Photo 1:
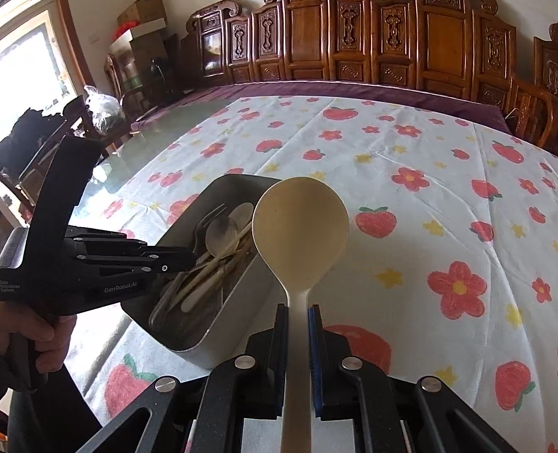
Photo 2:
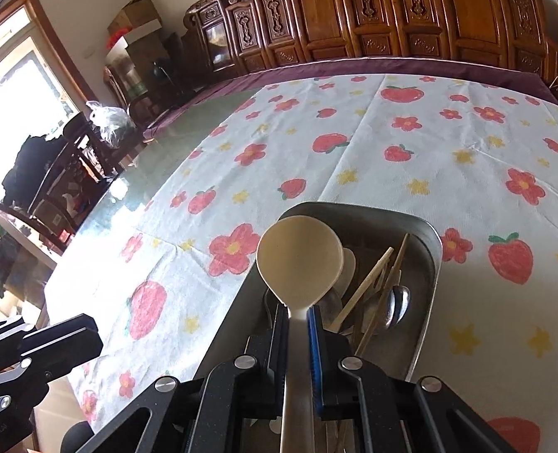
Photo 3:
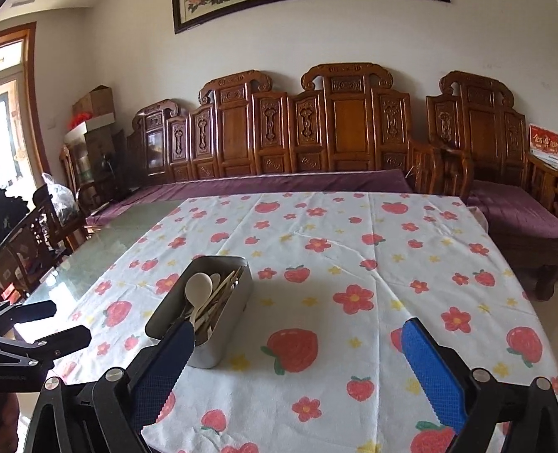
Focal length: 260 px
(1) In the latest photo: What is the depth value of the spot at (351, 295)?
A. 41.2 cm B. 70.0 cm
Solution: A. 41.2 cm
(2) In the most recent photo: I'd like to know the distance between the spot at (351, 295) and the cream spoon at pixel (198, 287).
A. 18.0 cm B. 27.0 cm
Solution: B. 27.0 cm
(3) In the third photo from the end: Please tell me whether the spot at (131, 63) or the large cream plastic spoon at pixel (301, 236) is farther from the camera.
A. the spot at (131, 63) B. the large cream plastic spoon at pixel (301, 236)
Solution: A. the spot at (131, 63)
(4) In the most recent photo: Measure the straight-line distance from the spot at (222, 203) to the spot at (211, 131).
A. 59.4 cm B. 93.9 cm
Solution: B. 93.9 cm
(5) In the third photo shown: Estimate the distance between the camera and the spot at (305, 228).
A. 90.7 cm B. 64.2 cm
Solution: B. 64.2 cm
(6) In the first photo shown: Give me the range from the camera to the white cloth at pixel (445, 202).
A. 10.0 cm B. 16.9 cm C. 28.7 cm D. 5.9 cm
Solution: C. 28.7 cm
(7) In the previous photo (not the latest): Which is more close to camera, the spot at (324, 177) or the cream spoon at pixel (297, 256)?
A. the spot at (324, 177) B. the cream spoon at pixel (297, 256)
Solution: B. the cream spoon at pixel (297, 256)
